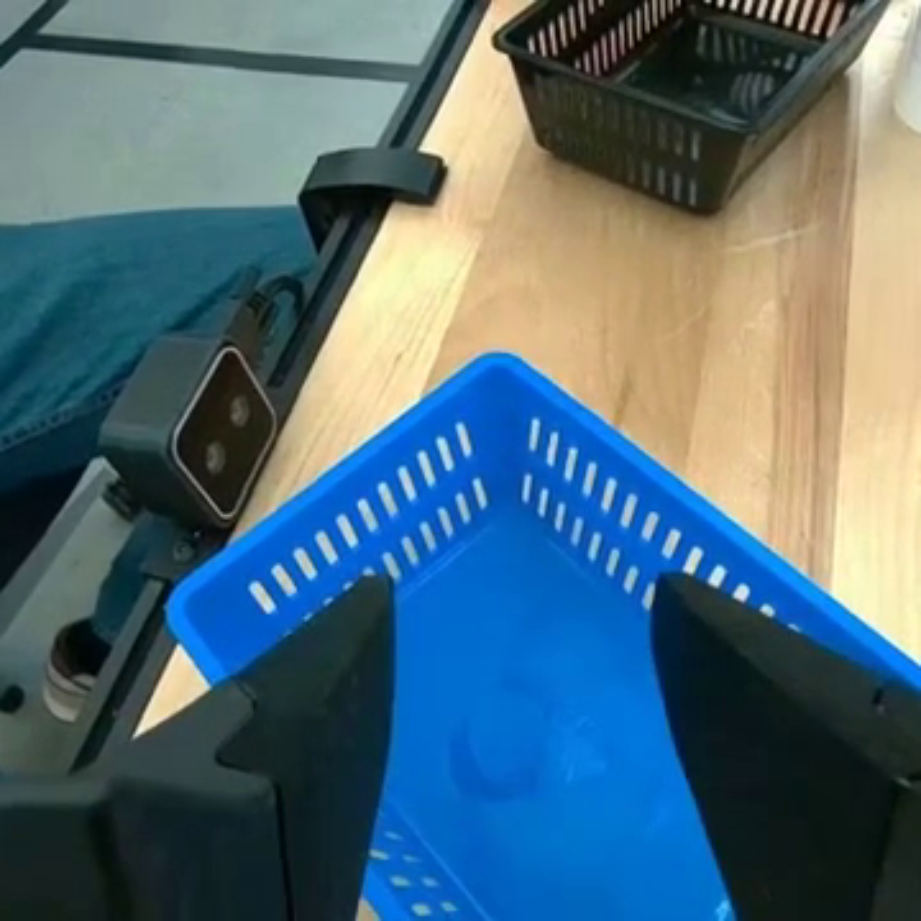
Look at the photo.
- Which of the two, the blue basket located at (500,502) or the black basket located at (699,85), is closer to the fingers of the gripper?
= blue basket
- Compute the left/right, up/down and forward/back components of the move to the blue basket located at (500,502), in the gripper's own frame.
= 0.6 cm right / 4.6 cm down / 14.1 cm forward
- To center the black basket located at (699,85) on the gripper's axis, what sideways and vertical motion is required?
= 10.5 cm right / 8.5 cm up
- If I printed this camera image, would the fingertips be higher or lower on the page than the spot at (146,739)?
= higher
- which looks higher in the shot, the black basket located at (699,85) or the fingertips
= the black basket located at (699,85)
